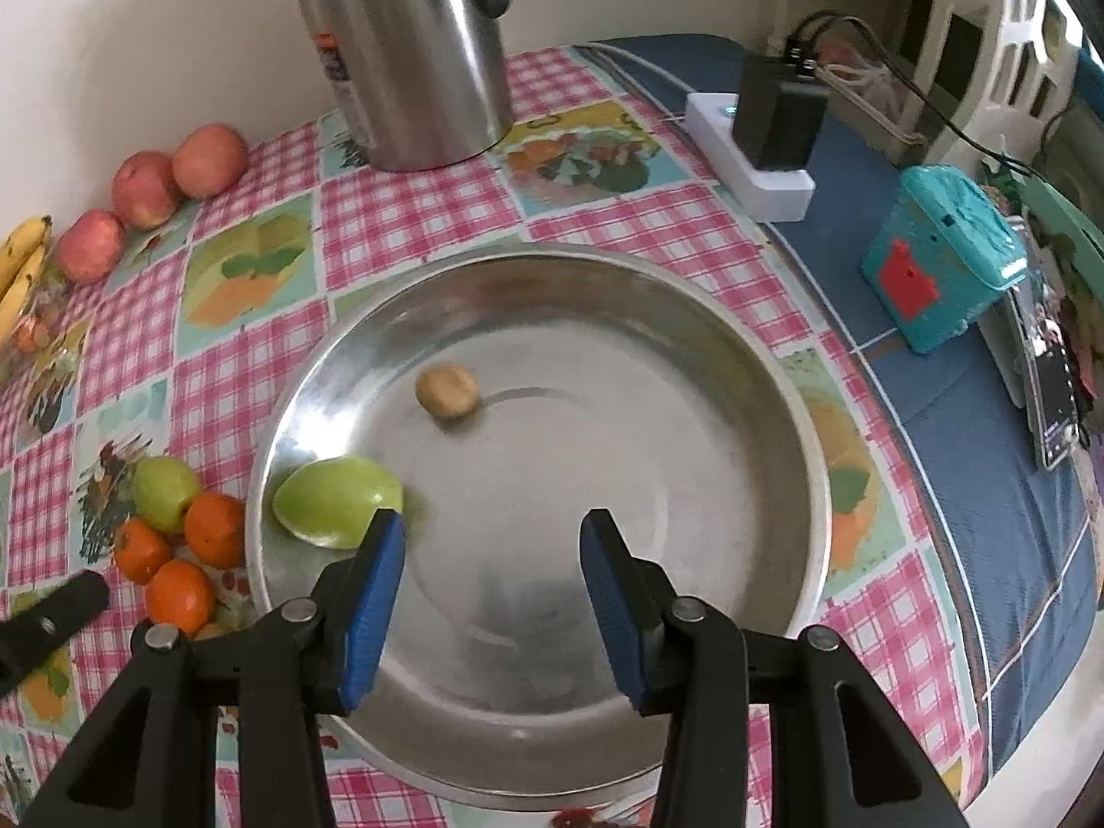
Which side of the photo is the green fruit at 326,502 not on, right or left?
Right
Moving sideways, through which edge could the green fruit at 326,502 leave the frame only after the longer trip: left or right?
Right
